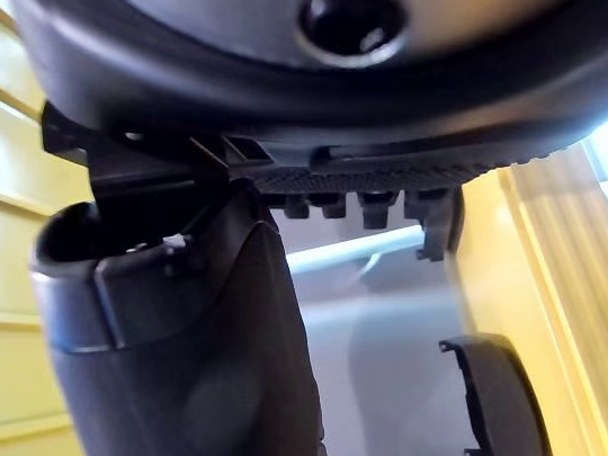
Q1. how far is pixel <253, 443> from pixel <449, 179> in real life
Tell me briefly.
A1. The direct distance between pixel <449, 179> and pixel <253, 443> works out to 6.7 centimetres.

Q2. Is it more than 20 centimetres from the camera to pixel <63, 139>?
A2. Nope.

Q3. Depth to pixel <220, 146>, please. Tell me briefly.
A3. From the viewpoint of this photo, pixel <220, 146> is 6.7 centimetres away.

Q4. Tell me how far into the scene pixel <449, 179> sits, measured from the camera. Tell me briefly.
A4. Along the camera's viewing axis, pixel <449, 179> is 7.7 centimetres out.

